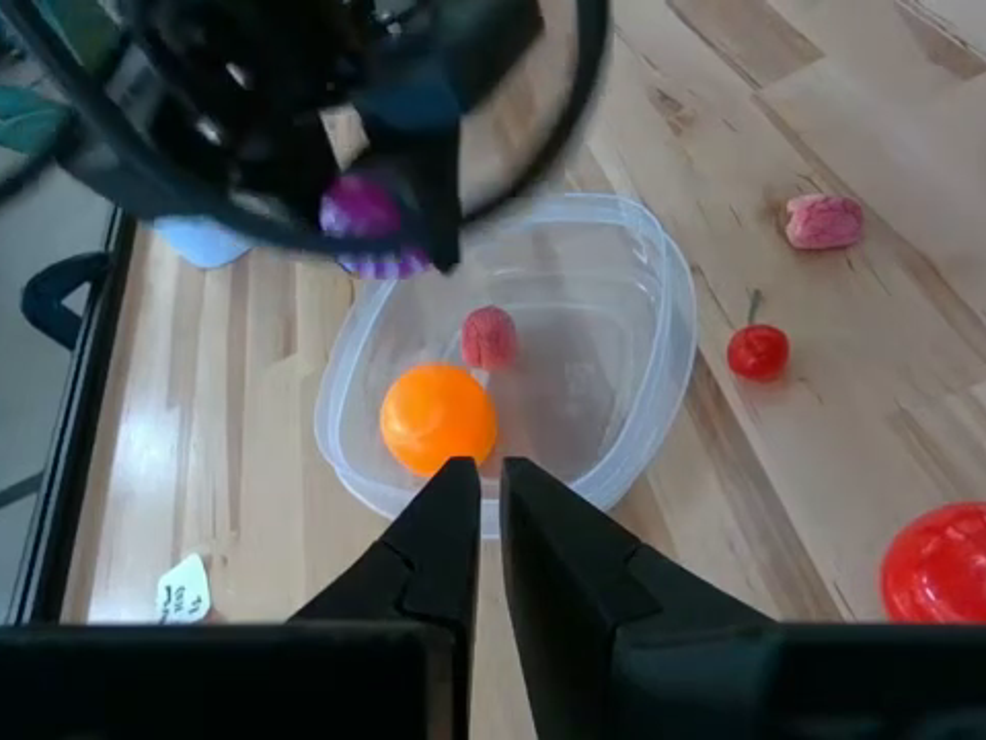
Q: Starting your eye at the red fruit located at (759, 342) in the image and moving it to the orange ball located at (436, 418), does your gaze move right or left?
A: left
Q: If this photo were rotated 180 degrees, which side of the orange ball would the red fruit located at (759, 342) be on: left or right?
A: left
